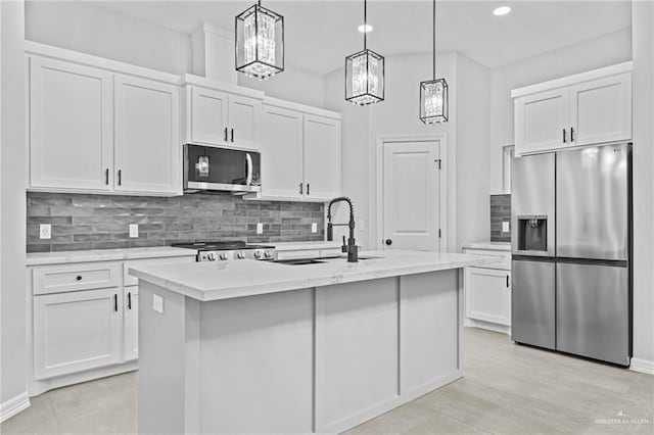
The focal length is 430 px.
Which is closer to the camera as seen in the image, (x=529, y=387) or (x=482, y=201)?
(x=529, y=387)

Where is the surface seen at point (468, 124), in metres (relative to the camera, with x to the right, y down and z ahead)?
(1.65, -1.09, 4.98)

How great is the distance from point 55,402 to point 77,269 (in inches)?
34.9

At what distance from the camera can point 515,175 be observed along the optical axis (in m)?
4.13

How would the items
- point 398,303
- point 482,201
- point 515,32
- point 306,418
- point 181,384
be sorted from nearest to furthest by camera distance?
point 181,384 → point 306,418 → point 398,303 → point 515,32 → point 482,201

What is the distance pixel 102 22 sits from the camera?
151 inches

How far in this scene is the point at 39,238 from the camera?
11.2ft

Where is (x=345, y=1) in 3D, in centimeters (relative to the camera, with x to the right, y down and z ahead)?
(17, -191, 379)

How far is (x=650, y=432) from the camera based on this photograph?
2430 millimetres

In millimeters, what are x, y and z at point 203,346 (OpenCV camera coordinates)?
(-537, 563, 1864)

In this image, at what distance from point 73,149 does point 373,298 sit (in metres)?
2.59

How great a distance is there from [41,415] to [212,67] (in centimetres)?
315

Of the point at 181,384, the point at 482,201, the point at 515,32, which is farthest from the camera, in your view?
the point at 482,201

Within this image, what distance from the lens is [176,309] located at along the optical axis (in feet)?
6.14

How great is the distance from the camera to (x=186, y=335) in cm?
181

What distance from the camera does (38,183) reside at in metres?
3.17

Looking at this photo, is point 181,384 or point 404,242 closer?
point 181,384

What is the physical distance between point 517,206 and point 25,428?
413 centimetres

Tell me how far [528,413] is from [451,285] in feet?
3.03

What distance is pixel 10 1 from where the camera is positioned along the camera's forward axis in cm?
263

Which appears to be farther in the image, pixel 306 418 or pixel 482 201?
pixel 482 201

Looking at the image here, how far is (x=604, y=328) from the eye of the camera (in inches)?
139

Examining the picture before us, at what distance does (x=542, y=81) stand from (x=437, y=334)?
134 inches
